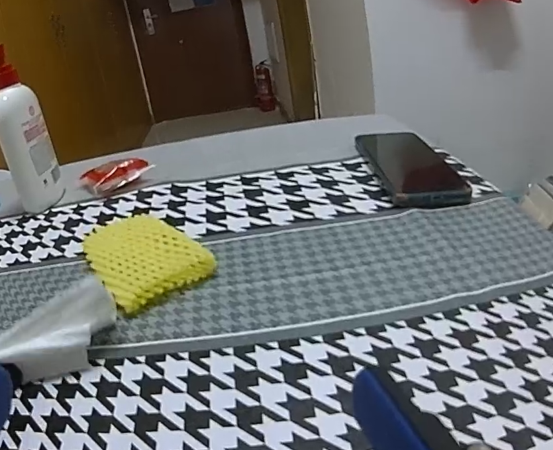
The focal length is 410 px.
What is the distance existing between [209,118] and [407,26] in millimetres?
2722

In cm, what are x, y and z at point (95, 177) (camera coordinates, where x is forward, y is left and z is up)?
(42.5, 19.9, 5.5)

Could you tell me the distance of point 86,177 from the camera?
43.8cm

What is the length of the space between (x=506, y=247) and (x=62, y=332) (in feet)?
0.99

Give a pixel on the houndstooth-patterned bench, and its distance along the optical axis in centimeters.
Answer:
(247,436), 16.4 centimeters

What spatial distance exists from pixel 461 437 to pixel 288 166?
1.081 ft

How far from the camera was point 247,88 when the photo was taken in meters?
3.79

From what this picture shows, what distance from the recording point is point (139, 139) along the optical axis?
10.413ft

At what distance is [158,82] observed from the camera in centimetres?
364.0

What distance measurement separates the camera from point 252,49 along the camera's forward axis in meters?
3.62

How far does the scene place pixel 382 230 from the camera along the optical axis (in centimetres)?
30.8

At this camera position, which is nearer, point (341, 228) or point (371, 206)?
point (341, 228)

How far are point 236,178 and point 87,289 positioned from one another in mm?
235

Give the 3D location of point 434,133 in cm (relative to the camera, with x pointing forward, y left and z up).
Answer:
(139.3, -58.4, 32.5)

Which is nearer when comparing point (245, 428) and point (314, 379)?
point (245, 428)

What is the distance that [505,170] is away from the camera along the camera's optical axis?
1493mm

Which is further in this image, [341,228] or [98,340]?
[341,228]

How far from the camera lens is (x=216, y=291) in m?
0.26
